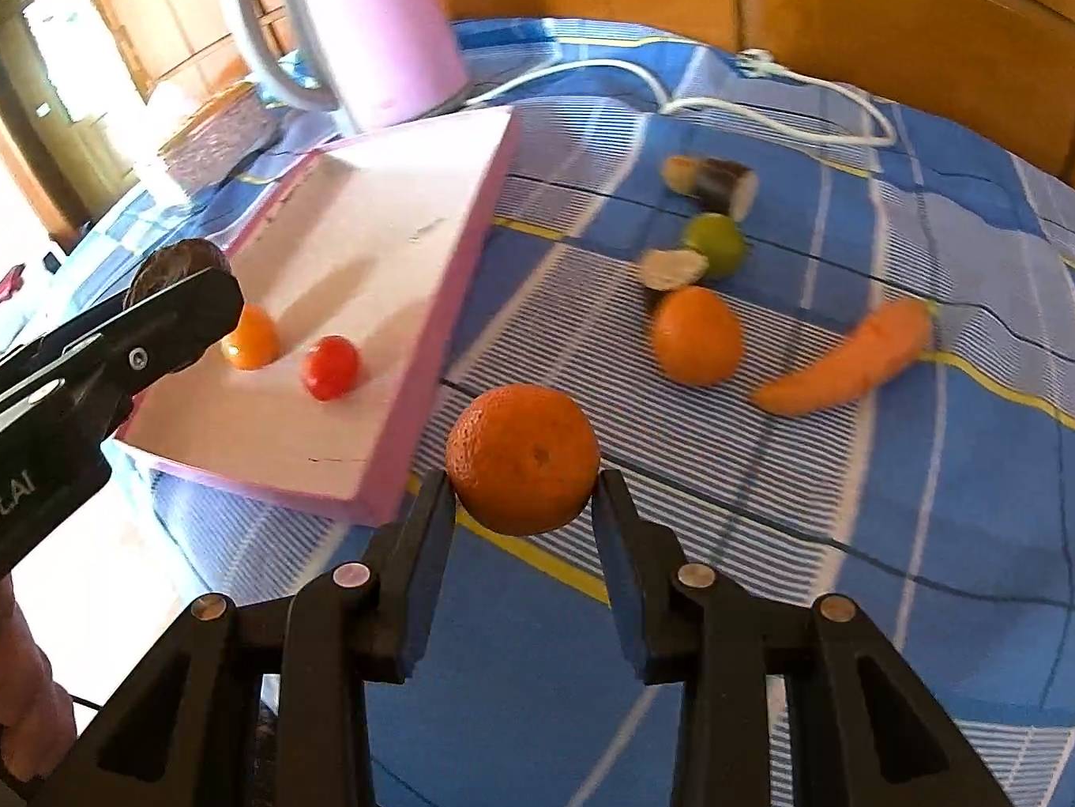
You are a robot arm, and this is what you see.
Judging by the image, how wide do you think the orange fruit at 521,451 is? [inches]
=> 1.4 in
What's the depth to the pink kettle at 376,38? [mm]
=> 335 mm
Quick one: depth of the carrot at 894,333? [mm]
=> 162 mm
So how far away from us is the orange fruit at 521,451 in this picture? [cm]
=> 11.0 cm
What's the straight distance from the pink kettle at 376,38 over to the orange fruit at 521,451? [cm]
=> 38.6 cm
